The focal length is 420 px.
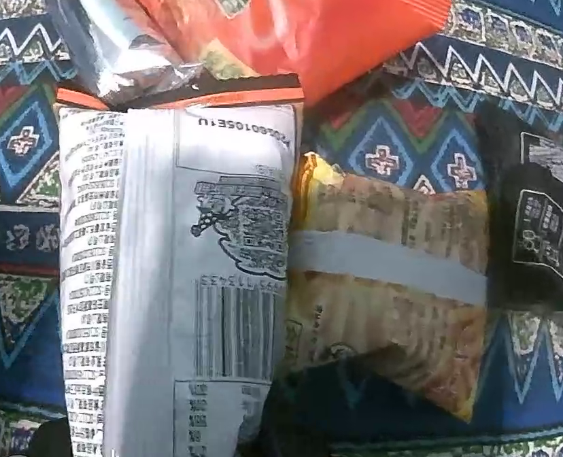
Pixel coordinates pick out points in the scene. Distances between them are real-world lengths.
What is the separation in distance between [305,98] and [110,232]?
8.3cm

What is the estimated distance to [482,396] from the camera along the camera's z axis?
136 millimetres

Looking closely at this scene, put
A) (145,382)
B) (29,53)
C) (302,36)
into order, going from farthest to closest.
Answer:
1. (29,53)
2. (302,36)
3. (145,382)

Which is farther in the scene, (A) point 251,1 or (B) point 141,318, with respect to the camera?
(A) point 251,1

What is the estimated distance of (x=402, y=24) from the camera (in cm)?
13.3

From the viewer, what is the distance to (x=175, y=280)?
8.8 cm

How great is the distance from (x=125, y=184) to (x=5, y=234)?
77mm

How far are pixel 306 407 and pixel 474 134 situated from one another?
134 mm

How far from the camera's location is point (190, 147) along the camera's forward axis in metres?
0.10

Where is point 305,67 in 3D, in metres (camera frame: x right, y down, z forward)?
(0.010, -0.054, 0.135)

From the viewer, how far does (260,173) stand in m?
0.10

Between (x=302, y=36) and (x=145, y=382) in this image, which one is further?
(x=302, y=36)

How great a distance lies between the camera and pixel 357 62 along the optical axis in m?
0.14

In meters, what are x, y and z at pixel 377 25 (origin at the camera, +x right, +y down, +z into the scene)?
(0.037, -0.070, 0.131)

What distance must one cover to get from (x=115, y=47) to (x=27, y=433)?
0.14m

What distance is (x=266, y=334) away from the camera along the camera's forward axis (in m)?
0.09

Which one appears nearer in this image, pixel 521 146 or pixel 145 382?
pixel 145 382

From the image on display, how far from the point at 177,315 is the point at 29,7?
0.590 feet

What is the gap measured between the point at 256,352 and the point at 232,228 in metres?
0.03

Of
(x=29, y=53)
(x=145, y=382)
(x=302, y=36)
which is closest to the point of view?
(x=145, y=382)

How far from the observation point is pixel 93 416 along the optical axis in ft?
0.24

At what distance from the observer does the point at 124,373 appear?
0.08m

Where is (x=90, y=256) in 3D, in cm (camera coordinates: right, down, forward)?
(-4.3, 0.6, 8.7)
